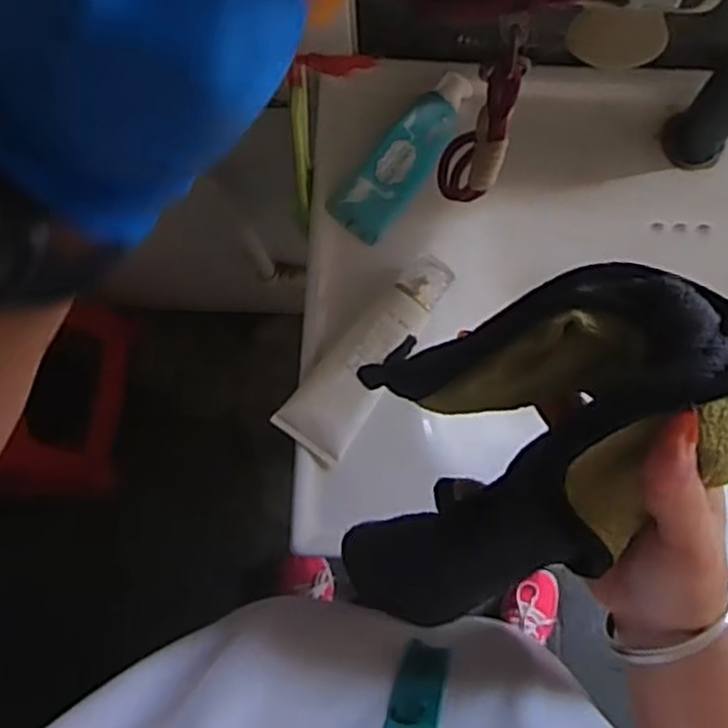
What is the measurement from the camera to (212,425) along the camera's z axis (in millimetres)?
1411

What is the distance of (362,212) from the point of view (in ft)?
1.985

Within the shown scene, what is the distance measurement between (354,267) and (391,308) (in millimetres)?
63

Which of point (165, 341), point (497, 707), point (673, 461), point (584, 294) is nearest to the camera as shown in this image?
point (673, 461)

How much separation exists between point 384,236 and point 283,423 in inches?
6.59

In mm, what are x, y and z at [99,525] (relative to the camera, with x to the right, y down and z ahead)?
(-454, 277, 1315)

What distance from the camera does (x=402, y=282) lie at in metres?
0.573

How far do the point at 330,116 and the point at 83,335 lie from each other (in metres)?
0.824

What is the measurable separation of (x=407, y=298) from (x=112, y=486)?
3.049ft

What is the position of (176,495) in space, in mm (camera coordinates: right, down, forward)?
(-338, 238, 1381)

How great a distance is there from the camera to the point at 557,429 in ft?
0.980

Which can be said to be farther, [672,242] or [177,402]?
[177,402]

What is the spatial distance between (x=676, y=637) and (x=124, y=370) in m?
1.150

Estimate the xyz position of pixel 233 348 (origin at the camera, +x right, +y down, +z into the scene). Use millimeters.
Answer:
(-241, -29, 1411)

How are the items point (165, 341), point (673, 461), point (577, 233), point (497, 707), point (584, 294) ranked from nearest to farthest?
point (673, 461)
point (584, 294)
point (497, 707)
point (577, 233)
point (165, 341)

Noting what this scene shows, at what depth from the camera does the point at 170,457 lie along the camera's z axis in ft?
4.527

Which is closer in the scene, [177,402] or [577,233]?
[577,233]

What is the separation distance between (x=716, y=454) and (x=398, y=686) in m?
0.170

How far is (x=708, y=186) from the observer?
0.616 meters

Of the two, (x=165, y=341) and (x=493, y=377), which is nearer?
(x=493, y=377)

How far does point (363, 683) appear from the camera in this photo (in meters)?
0.334

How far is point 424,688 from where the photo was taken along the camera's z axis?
33.7 cm

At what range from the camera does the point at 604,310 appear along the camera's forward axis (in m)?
0.291
